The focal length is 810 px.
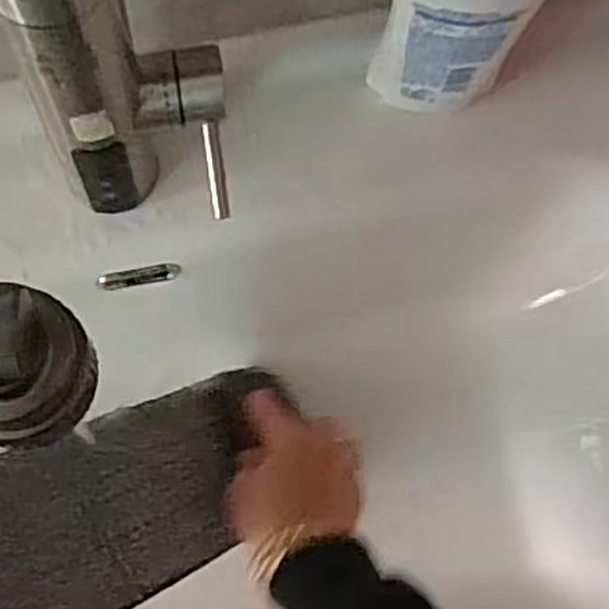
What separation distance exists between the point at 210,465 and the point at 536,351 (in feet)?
0.765

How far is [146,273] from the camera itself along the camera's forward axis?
514 millimetres

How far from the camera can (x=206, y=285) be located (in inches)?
21.47

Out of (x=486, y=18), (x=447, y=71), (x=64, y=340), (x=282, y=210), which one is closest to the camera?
(x=64, y=340)

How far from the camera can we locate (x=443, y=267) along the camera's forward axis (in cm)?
57.2

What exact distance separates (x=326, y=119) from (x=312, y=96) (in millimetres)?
17

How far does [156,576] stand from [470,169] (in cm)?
32.4

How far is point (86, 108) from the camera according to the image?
1.292 feet

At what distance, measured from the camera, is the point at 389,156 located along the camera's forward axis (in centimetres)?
55.2

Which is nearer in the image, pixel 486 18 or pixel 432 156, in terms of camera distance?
pixel 486 18

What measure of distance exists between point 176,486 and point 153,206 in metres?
0.172

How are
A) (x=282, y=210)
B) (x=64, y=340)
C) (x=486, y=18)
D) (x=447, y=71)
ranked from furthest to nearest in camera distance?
(x=282, y=210), (x=447, y=71), (x=486, y=18), (x=64, y=340)

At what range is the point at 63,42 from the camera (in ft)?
1.156

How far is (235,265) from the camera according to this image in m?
0.542

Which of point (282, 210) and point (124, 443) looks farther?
point (282, 210)

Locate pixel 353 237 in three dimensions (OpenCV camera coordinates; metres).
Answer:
(0.030, -0.043, 0.560)

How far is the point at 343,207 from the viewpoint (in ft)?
1.819

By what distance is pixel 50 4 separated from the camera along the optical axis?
1.104 feet

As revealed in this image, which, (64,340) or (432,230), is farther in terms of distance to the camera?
(432,230)

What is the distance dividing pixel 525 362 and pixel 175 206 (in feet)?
0.844

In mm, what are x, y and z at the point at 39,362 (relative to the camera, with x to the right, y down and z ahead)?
(-84, 18, 249)

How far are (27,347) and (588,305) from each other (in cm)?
40.4

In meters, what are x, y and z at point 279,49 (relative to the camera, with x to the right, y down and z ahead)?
(-0.018, -0.151, 0.511)
